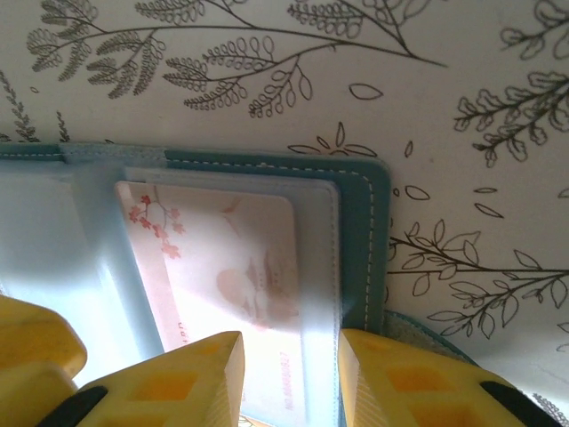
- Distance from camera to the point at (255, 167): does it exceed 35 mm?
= yes
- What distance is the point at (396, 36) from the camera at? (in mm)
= 62
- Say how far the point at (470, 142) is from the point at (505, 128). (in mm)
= 6
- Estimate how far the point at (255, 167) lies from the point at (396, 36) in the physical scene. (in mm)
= 41
